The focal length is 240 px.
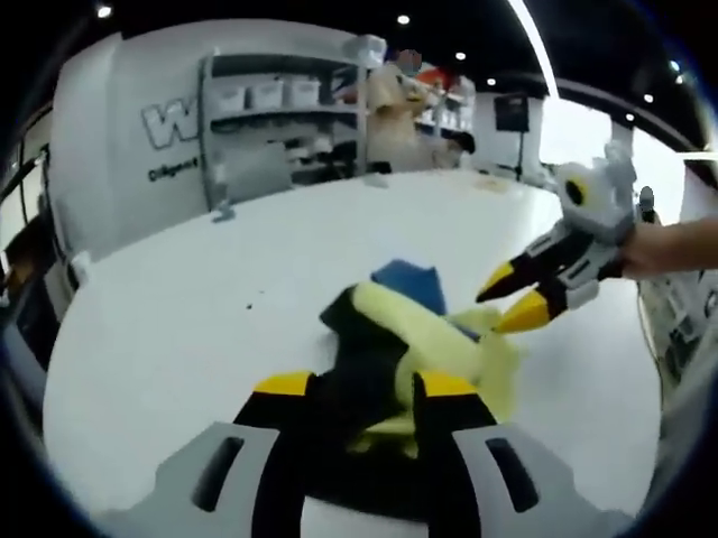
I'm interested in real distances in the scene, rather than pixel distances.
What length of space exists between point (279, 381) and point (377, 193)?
2.643ft

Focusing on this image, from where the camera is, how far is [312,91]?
167.6cm

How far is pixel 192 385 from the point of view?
184 millimetres

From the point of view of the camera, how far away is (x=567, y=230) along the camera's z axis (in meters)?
0.171

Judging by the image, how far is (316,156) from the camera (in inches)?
86.31

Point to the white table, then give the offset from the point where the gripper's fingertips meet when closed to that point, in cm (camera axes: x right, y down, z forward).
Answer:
(168, 291), offset (-34.4, -0.9, 19.1)

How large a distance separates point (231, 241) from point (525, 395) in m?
0.595

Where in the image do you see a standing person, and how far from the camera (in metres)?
(387,101), 1.192 metres

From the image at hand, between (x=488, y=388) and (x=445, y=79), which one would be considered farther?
(x=445, y=79)

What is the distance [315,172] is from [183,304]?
2.136 meters

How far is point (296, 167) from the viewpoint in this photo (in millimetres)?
1926

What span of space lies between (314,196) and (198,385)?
28.17 inches

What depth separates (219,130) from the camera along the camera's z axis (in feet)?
5.714

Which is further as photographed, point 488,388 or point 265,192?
point 265,192

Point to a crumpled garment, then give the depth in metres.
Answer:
(417,336), 0.153 metres

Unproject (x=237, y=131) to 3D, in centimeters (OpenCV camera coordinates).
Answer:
(-129.2, -139.5, 187.9)

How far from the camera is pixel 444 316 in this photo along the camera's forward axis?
26.1 cm

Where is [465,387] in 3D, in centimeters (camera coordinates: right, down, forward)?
(4.3, 5.1, 8.7)

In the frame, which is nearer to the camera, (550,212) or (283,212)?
(283,212)

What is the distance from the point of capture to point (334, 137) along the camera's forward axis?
259.2cm
